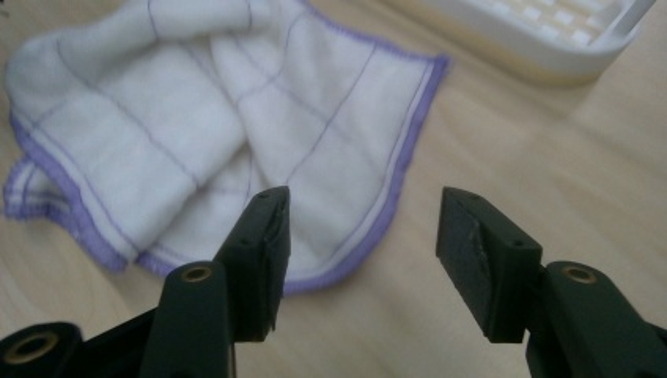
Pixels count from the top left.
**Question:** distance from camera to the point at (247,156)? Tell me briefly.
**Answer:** I'd say 17.1 cm.

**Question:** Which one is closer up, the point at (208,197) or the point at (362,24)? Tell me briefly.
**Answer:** the point at (208,197)

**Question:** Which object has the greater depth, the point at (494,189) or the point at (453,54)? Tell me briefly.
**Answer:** It would be the point at (453,54).

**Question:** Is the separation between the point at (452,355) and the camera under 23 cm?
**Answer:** yep

